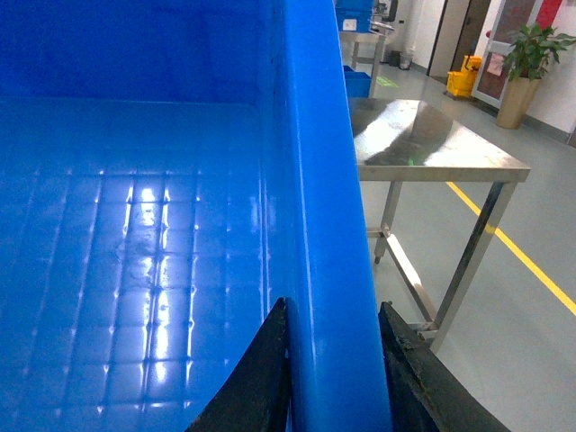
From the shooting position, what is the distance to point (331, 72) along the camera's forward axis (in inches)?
3.81

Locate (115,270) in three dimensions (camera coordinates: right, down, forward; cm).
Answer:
(-11.3, 3.0, 23.0)

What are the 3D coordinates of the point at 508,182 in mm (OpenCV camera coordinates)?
(533, -104, 899)

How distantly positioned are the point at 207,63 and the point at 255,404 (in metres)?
0.24

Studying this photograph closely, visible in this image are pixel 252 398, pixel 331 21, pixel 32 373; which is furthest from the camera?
pixel 32 373

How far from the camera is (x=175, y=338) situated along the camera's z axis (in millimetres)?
215

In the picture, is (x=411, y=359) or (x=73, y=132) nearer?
(x=411, y=359)

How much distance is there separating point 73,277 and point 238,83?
17.1cm

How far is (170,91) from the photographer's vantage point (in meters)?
0.27

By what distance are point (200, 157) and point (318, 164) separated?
194 millimetres

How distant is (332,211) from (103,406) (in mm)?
193

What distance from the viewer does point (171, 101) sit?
277mm

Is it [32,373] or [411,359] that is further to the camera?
[32,373]

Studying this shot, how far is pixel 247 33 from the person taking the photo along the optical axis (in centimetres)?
23.3

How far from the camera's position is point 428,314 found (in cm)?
126.6

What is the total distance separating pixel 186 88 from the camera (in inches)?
10.47

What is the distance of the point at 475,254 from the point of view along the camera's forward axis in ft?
3.17

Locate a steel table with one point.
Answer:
[423, 135]
